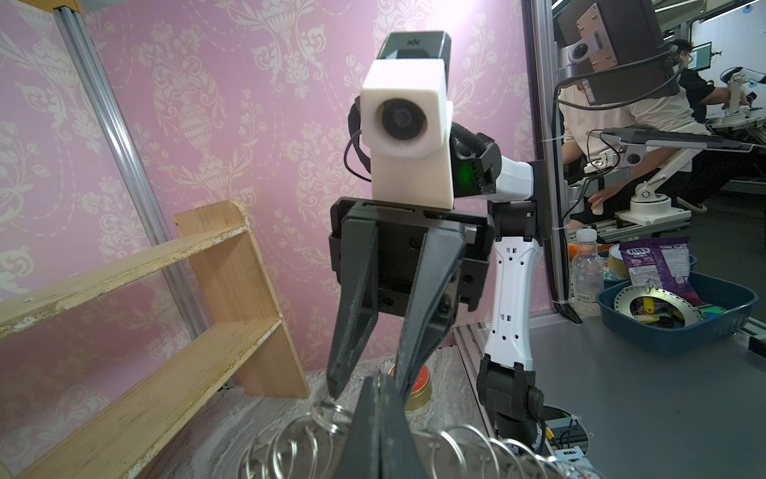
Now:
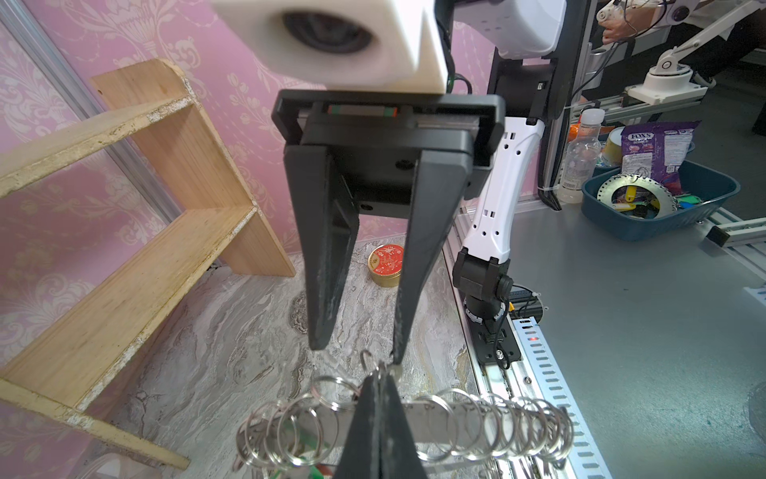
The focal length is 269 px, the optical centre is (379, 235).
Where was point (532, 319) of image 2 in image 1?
[577, 449]
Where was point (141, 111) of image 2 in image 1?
[207, 236]
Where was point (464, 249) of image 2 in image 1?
[487, 356]
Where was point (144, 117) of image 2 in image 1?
[209, 240]
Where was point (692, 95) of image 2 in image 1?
[680, 217]
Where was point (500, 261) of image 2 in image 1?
[525, 368]
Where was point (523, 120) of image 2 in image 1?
[520, 238]
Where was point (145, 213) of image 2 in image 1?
[176, 327]
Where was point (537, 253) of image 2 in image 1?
[567, 369]
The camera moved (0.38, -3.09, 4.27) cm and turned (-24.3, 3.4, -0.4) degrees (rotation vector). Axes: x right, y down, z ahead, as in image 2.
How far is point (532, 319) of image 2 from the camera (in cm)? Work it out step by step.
Same point in image 1: (577, 449)
Lens distortion: small, but non-square pixels can throw off triangulation
Depth ≈ 49.1 cm
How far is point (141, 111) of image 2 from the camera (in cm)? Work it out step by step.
Same point in image 1: (207, 236)
Lens distortion: small, but non-square pixels can throw off triangulation
Depth ≈ 40.6 cm
